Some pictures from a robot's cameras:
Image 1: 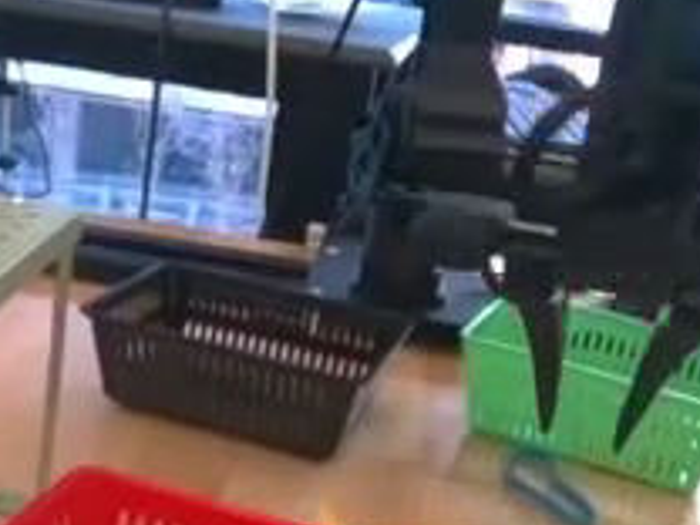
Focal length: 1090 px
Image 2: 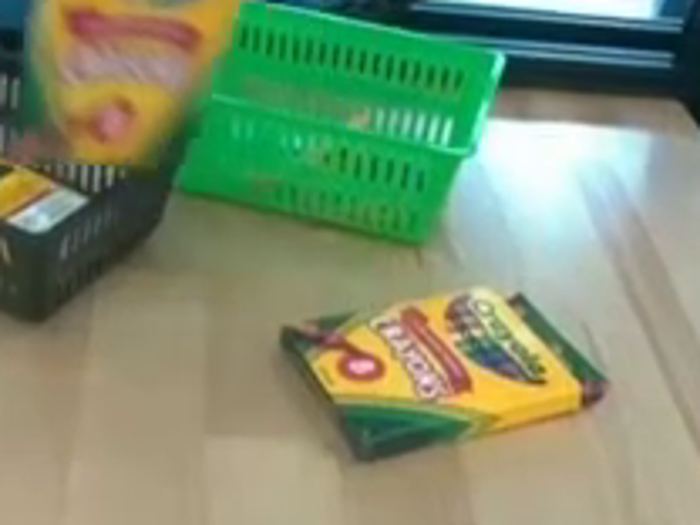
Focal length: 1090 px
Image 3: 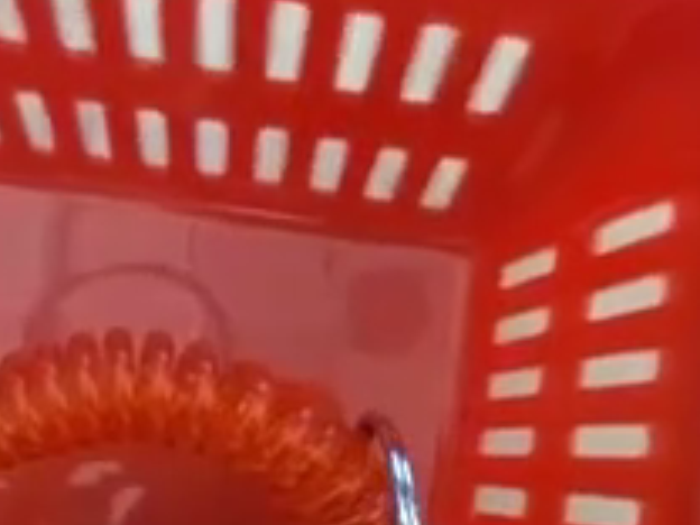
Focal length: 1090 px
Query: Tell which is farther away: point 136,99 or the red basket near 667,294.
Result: Point 136,99.
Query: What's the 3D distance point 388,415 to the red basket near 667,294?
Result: 4.9cm.
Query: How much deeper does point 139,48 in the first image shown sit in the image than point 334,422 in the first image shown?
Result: 59.0cm.
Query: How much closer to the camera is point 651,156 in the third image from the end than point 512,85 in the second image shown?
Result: 20.6cm.
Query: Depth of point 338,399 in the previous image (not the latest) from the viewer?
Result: 40.0cm.
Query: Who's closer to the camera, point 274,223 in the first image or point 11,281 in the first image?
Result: Point 11,281 in the first image.
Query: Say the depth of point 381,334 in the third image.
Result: 14.2cm.
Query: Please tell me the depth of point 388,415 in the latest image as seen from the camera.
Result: 14.0cm.
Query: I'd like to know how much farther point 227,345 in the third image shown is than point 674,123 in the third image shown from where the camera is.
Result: 3.8cm.
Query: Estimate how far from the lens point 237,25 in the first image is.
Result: 111.0cm.
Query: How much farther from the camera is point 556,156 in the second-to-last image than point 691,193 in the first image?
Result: 14.3cm.
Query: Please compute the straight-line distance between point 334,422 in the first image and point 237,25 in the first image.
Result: 66.2cm.
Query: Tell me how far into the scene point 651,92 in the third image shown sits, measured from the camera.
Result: 10.3cm.
